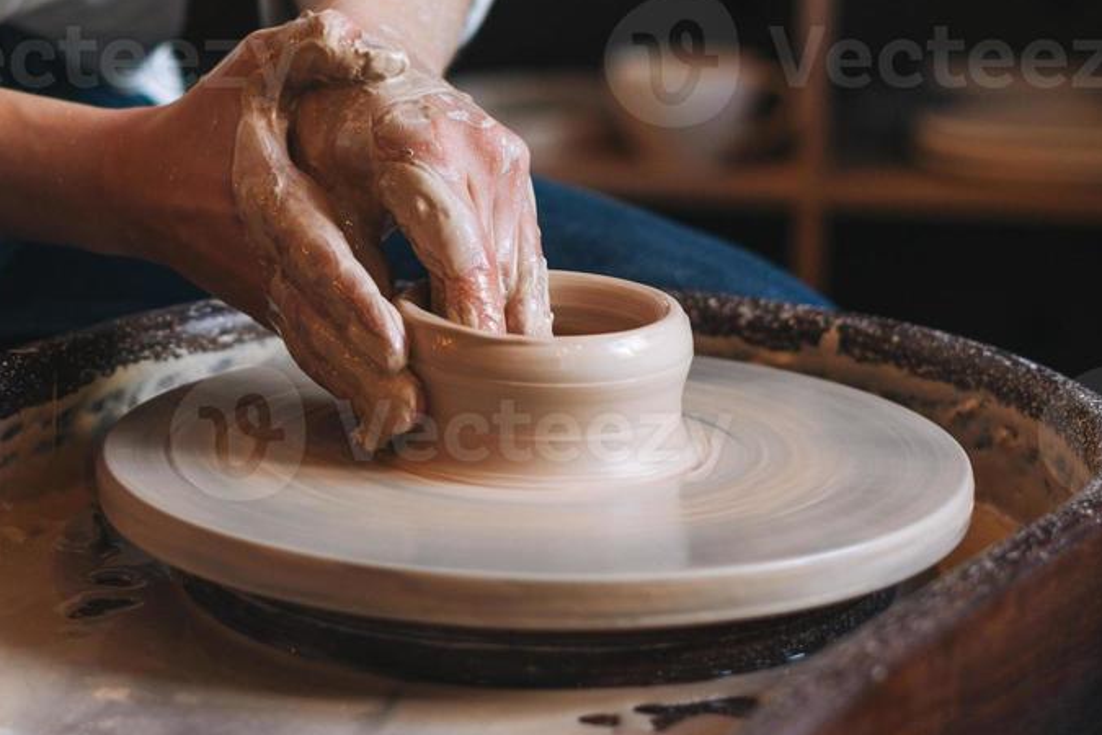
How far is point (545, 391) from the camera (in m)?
0.799
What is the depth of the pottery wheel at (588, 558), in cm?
75.8
